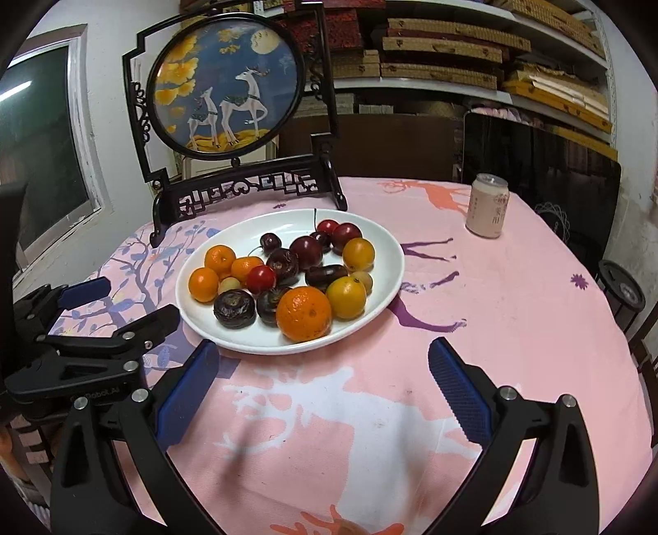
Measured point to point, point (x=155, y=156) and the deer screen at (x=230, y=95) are 45.3 inches apart.
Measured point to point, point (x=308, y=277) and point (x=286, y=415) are 5.1 inches apart.
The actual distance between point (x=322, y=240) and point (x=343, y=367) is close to 6.5 inches.
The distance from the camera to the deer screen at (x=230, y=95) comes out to 14.1 inches.
